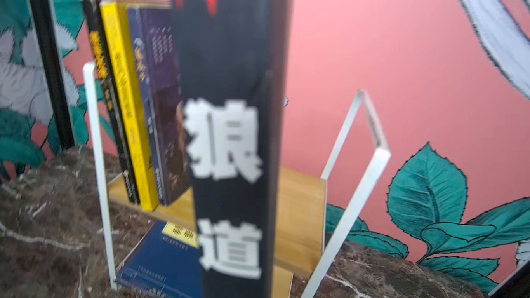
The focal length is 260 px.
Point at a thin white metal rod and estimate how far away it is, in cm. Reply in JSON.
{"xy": [91, 91], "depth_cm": 27.6}
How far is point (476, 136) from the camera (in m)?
0.496
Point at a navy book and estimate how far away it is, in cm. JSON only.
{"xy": [150, 23], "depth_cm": 25.2}
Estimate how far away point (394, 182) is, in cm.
58.2
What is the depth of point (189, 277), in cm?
42.2
